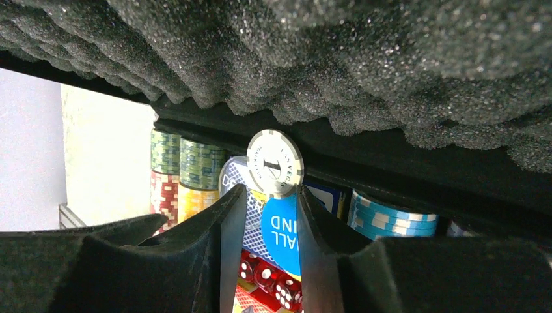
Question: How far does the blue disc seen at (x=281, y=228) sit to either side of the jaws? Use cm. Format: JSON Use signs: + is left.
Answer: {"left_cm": -0.6}

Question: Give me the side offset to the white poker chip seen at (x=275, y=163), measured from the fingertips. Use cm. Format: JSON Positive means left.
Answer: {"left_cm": -0.2}

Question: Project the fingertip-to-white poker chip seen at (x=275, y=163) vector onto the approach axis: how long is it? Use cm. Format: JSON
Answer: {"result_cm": 1.6}

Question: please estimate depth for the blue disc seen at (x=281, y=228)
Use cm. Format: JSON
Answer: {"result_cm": 16.6}

